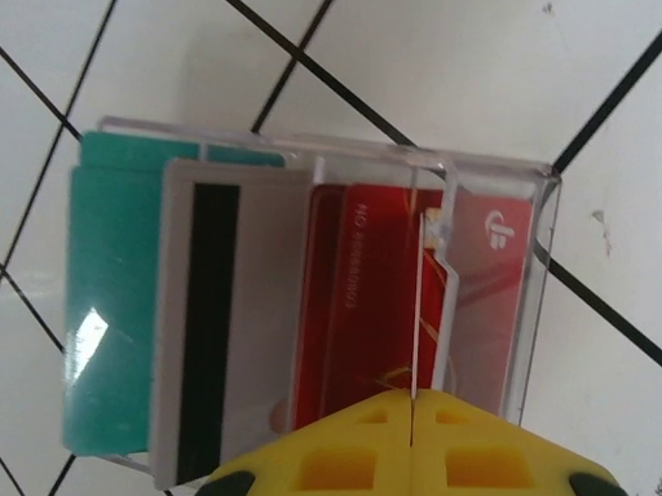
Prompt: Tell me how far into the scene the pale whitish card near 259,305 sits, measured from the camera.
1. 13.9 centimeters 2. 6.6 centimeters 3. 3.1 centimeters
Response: 1. 13.9 centimeters

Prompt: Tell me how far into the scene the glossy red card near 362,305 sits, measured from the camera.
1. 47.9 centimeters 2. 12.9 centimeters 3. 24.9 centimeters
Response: 2. 12.9 centimeters

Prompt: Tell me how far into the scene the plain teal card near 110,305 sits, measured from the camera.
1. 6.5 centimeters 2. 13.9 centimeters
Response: 2. 13.9 centimeters

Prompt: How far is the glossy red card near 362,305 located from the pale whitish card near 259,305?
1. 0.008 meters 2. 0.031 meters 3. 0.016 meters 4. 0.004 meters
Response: 2. 0.031 meters

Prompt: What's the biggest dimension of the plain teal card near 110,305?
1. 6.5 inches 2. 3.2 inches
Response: 2. 3.2 inches

